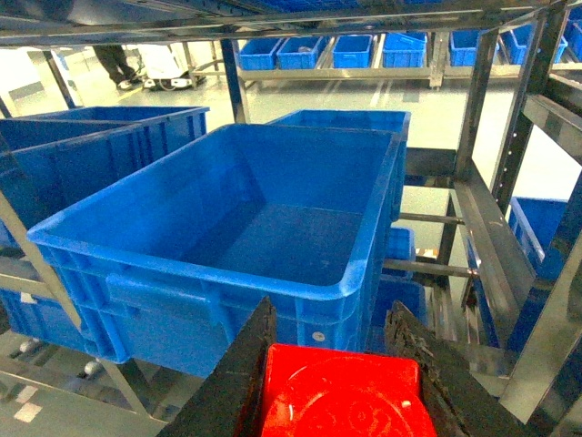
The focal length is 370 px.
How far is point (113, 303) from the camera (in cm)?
35.5
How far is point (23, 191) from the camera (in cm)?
61.2
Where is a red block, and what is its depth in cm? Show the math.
Position in the image: (341, 401)
Opposite edges: (263, 390), (420, 390)
Apparent span = 420 - 263 = 157 px
Physical span ≈ 3.0 cm
Distance = focal length × physical span / apparent span = 370 × 3.0 / 157 = 7.1 cm
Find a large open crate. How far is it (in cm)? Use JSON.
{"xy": [236, 228], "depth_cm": 67.1}
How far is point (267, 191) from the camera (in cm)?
73.3
